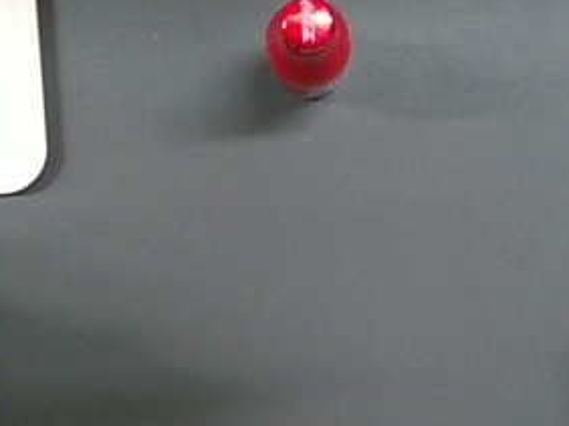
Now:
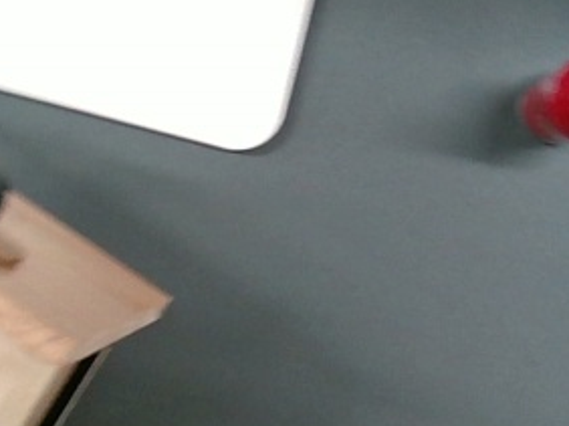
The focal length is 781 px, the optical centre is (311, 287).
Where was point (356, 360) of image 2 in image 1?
[198, 362]
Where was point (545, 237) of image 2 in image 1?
[340, 189]
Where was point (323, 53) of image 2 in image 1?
[71, 74]
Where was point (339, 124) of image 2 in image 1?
[108, 137]
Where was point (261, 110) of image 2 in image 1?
[27, 145]
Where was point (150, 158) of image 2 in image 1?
out of view
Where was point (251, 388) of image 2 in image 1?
[106, 420]
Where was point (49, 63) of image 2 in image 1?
out of view
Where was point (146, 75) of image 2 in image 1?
out of view
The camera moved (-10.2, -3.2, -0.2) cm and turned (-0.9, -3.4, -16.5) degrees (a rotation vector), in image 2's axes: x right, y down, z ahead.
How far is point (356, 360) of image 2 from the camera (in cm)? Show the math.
Match in image 1: (198, 362)
Lens distortion: small
Corrected for the turn = (198, 362) rotated by (0.9, 3.4, 16.5) degrees = (230, 321)
Disparity in x = 230 - 356 = -126 px
Pixels from centre = 230 - 311 = -81 px
Depth = (focal length * move right - pixels from centre * move ahead) / disparity = (781 * (-10.2) - (-81) * (-0.2)) / (-126) = (-7966.2 - 16.2) / (-126) = -7982.4 / (-126) = 63.4 cm
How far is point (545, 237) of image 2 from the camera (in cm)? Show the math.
Match in image 1: (340, 189)
Lens distortion: small
Corrected for the turn = (340, 189) rotated by (0.9, 3.4, 16.5) degrees = (415, 195)
Disparity in x = 415 - 545 = -130 px
Pixels from centre = 415 - 311 = 104 px
Depth = (focal length * move right - pixels from centre * move ahead) / disparity = (781 * (-10.2) - 104 * (-0.2)) / (-130) = (-7966.2 - (-20.8)) / (-130) = -7945.4 / (-130) = 61.1 cm
